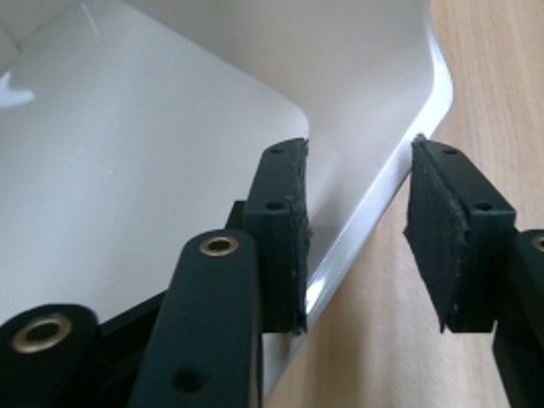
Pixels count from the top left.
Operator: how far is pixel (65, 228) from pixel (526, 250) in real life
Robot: 15.2 cm
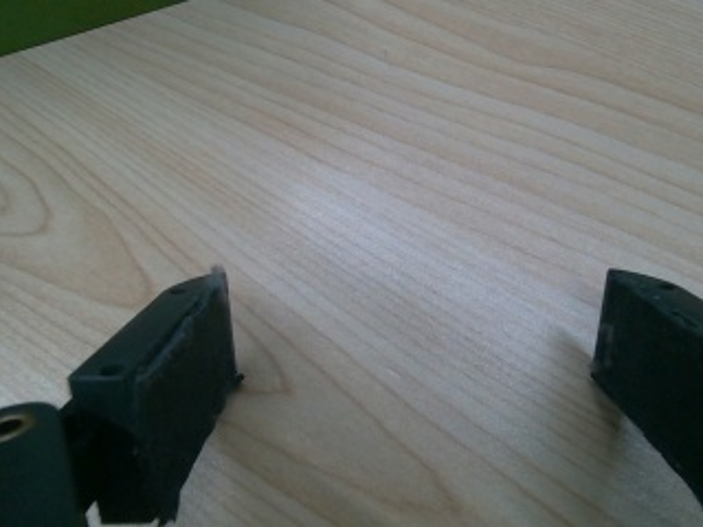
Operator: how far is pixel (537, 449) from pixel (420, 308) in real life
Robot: 4.4 cm
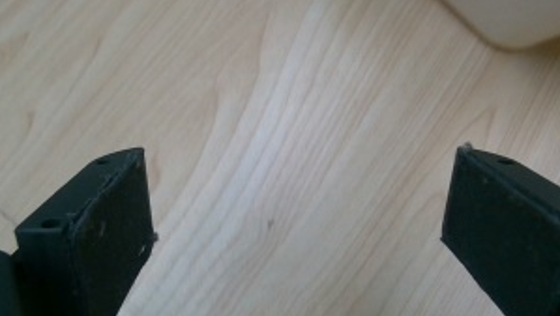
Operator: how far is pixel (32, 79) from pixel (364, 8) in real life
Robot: 21.2 cm
